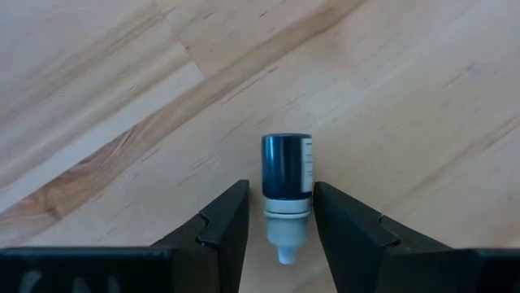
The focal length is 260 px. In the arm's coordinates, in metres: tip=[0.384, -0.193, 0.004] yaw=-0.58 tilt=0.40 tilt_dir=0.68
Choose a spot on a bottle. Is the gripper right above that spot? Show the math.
Bottle: at (286, 176)
Where the gripper would land: (286, 194)
Error right in the picture ≈ -0.005 m
Error up in the picture ≈ 0.009 m
Picture right, in the arm's axes = (cos(yaw), sin(yaw)) = (cos(-0.58), sin(-0.58)) = (0.836, -0.548)
Picture up, in the arm's axes = (-sin(yaw), cos(yaw)) = (0.548, 0.836)
Move = error right × picture right + error up × picture up = -0.005 × (0.836, -0.548) + 0.009 × (0.548, 0.836) = (0.001, 0.010) m
Goal = tip + move = (0.384, -0.193) + (0.001, 0.010) = (0.385, -0.183) m
Length of the move = √(0.001² + 0.010²) = 0.010 m
Lined up (within 0.02 m)? 0.010 < 0.02, so yes
